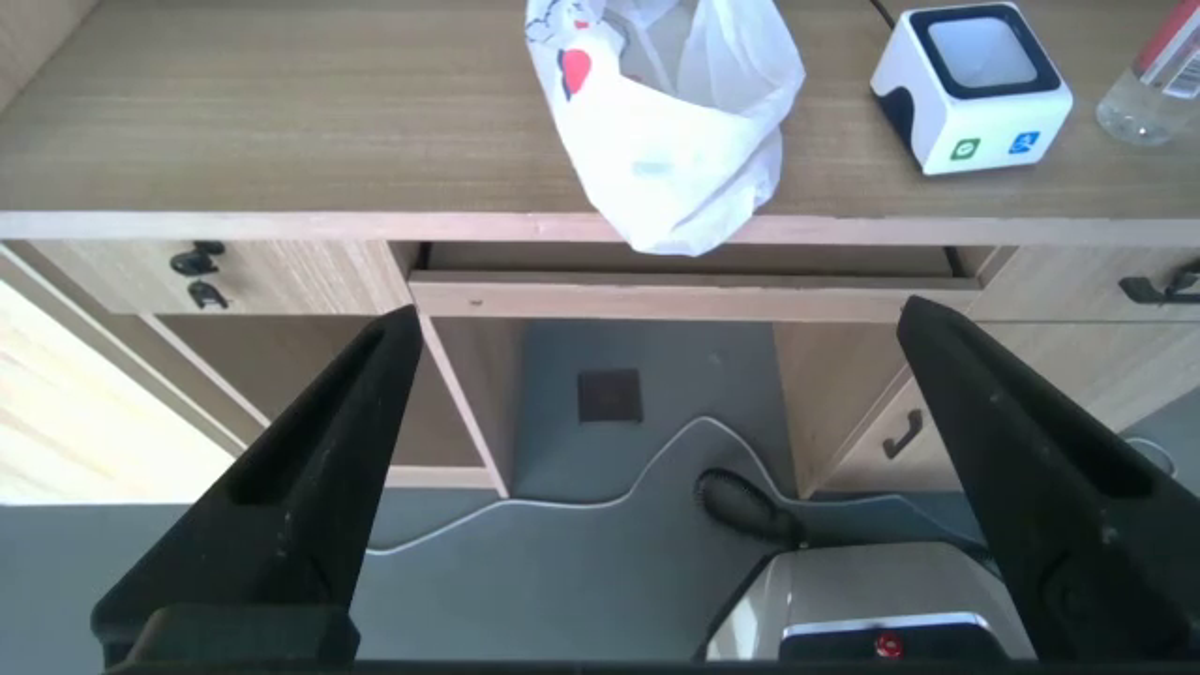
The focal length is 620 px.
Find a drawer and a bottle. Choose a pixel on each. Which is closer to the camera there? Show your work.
Drawer: pixel (276, 278), depth ≈ 52.2 cm
Bottle: pixel (1148, 109), depth ≈ 46.2 cm
Depths: 46.2 < 52.2
Answer: bottle
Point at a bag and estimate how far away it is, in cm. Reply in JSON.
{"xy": [668, 74], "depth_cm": 51.7}
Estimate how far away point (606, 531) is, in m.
1.011
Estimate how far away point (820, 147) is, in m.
0.474
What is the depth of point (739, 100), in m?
0.472
